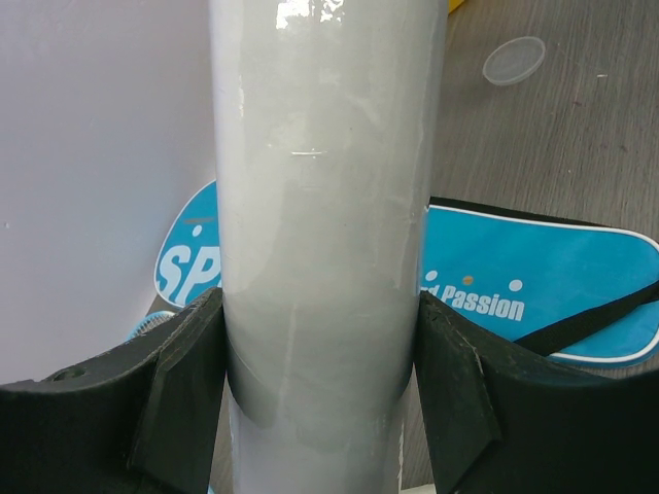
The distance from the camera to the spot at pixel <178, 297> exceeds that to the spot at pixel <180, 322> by 504 mm.
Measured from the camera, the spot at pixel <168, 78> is 715 mm away.
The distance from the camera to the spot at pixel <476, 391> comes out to 83 mm.
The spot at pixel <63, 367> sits 626 mm from the camera.
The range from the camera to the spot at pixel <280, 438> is 114 mm.
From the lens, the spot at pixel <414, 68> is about 95 mm away.
